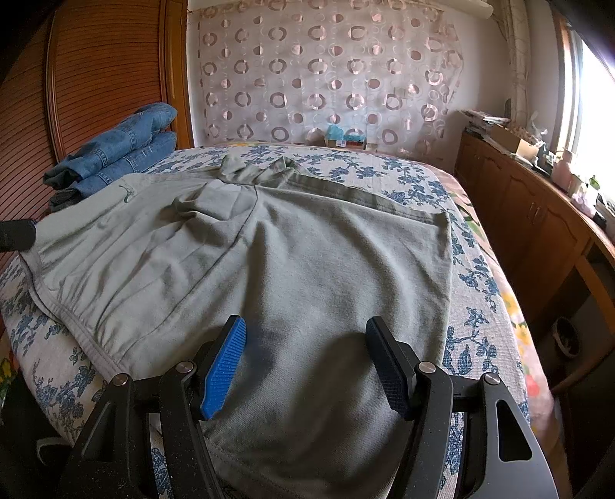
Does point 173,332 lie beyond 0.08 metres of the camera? yes
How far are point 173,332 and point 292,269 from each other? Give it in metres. It's about 0.090 metres.
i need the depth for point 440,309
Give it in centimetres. The camera is 14.1 centimetres from point 440,309.
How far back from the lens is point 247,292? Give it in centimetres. The camera is 15.2 centimetres from point 247,292.
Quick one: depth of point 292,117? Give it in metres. 1.773 metres from the camera.
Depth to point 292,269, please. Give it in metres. It's 0.167 metres away.
